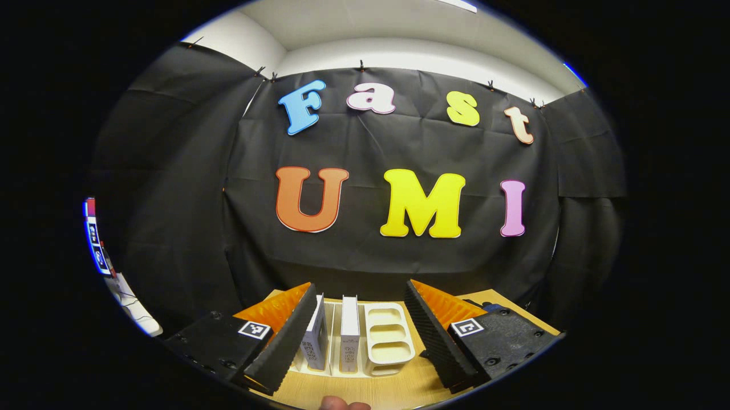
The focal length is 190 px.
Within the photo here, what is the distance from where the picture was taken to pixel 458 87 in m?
0.612

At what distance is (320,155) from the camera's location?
0.637 meters

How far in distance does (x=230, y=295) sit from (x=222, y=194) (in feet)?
1.744

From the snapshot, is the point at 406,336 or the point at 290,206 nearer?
the point at 406,336

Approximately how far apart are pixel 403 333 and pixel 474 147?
0.774m

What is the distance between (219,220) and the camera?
57.3 centimetres

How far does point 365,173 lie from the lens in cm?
64.3

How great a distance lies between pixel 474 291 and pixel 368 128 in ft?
3.052

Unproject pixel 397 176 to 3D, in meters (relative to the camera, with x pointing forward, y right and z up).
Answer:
(0.636, 0.120, 0.132)

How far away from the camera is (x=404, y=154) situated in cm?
63.5

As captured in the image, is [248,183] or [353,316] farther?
[248,183]

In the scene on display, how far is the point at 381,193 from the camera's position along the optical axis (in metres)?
0.642

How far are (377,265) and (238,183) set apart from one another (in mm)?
666

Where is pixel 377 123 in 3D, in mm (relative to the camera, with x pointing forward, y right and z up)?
(633, 52, 375)

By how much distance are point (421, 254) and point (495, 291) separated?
0.471 meters

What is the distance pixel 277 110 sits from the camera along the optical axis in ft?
2.073

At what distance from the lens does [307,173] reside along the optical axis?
63.0 centimetres

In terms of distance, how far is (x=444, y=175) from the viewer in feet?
2.058

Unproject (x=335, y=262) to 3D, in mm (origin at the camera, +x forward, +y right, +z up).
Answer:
(652, -107, -230)

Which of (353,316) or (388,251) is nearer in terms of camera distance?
(353,316)

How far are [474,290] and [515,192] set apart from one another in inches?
21.21
